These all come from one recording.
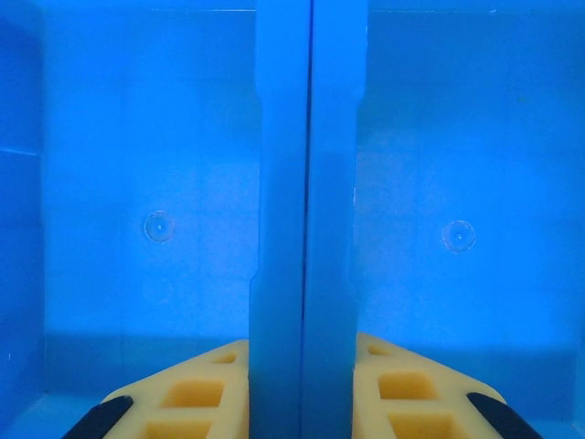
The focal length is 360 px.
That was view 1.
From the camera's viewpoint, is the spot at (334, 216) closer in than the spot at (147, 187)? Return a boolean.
True

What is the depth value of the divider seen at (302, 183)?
Approximately 89 millimeters

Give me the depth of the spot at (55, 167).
Approximately 161 millimeters

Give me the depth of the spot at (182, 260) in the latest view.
Approximately 160 millimeters

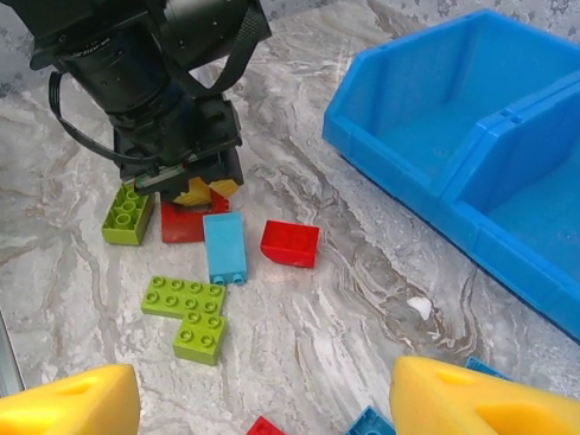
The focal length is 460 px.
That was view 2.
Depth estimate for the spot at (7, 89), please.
Approximately 628 millimeters

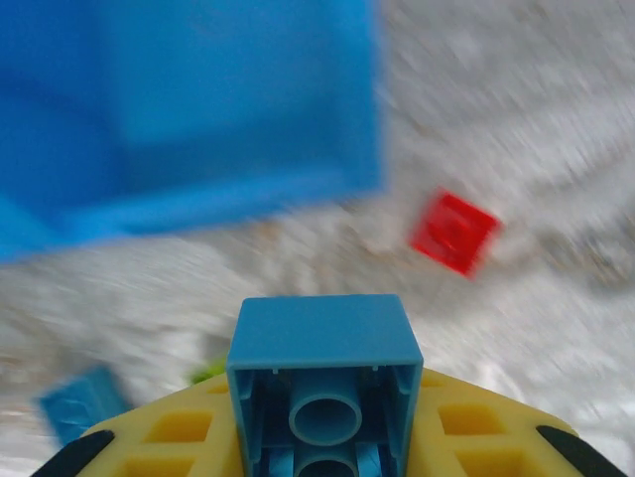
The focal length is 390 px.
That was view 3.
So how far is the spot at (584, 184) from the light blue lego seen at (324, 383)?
Approximately 197 millimeters

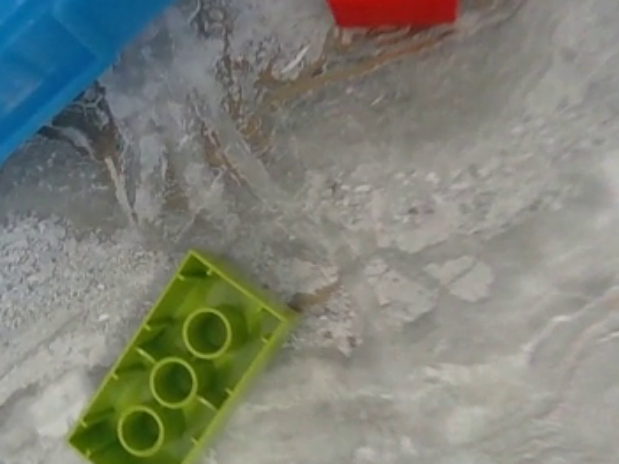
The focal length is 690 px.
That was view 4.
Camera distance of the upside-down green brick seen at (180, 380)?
Approximately 182 millimeters

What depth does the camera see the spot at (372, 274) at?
Approximately 189 millimeters

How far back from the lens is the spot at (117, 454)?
Approximately 180 millimeters

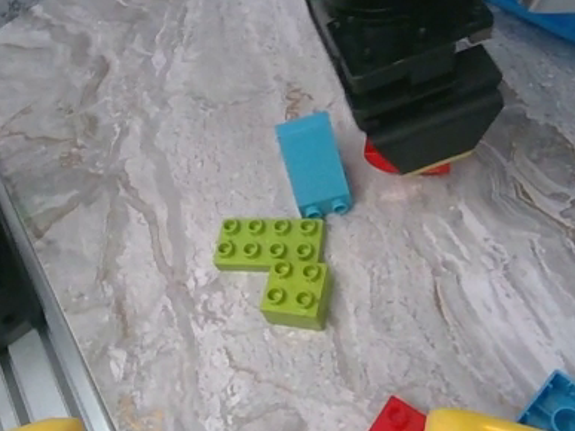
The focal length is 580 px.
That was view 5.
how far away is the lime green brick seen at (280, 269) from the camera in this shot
Approximately 321 millimeters

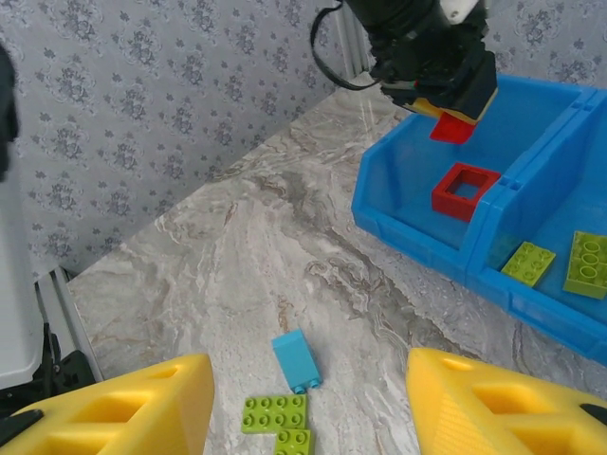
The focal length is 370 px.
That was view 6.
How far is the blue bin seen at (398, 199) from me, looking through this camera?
Approximately 478 millimeters

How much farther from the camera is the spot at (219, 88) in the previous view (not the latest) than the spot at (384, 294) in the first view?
283 millimeters

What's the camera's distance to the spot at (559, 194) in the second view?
Approximately 487 millimeters

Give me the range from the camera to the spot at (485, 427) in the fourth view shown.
Approximately 182 millimeters

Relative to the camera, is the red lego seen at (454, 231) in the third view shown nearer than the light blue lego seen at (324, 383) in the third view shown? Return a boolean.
False

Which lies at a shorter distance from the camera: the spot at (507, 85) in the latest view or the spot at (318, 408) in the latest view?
The spot at (318, 408) in the latest view

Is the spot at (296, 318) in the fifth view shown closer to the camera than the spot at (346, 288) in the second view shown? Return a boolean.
True

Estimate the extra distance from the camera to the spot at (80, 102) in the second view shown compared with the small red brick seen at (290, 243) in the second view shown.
Approximately 174 millimeters

